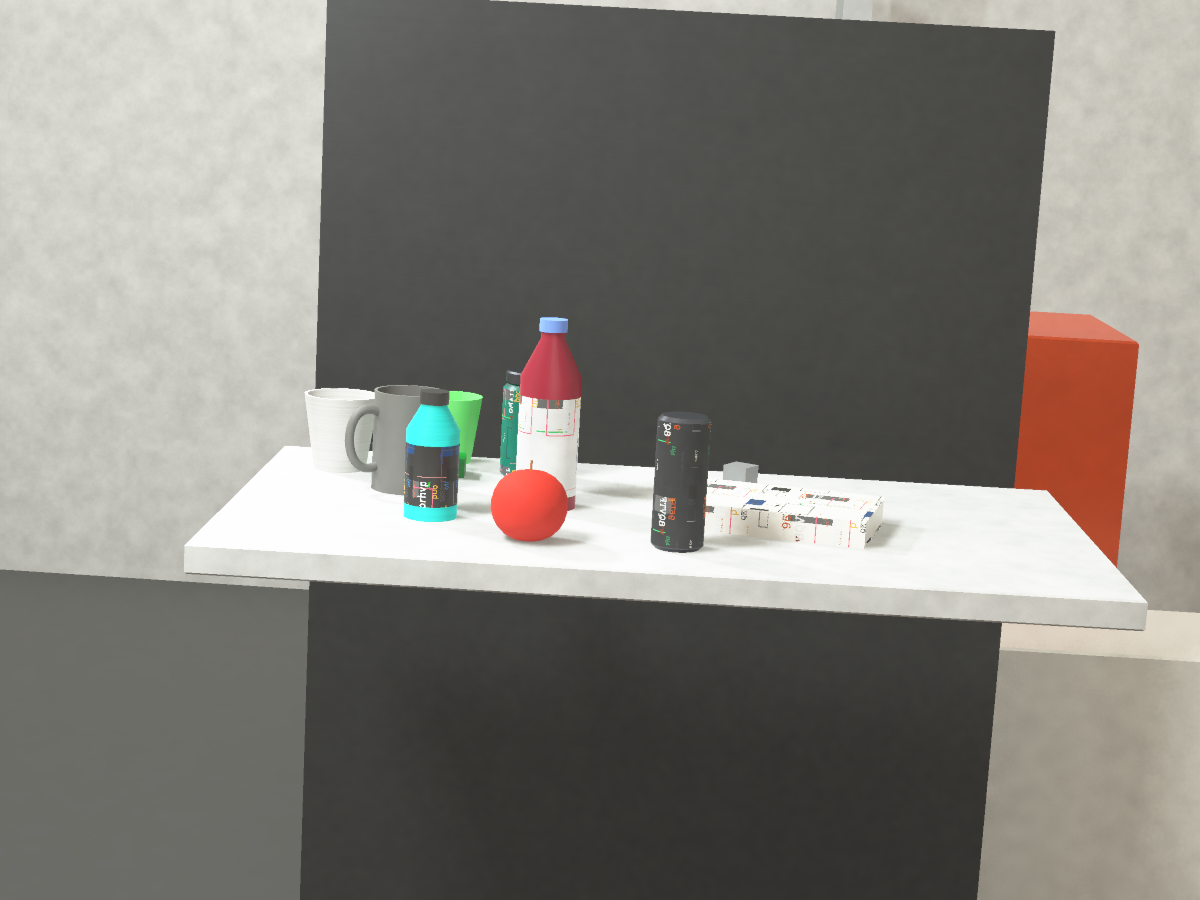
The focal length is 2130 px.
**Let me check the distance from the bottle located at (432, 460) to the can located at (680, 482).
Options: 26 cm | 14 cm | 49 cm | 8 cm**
26 cm

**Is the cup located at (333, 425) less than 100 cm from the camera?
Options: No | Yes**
No

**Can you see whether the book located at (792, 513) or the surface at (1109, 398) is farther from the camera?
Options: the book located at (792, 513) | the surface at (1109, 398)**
the surface at (1109, 398)

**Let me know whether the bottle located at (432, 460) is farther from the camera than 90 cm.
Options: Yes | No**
Yes

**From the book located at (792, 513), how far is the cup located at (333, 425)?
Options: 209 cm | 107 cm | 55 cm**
55 cm

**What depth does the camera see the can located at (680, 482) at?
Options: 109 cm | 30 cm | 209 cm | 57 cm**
209 cm

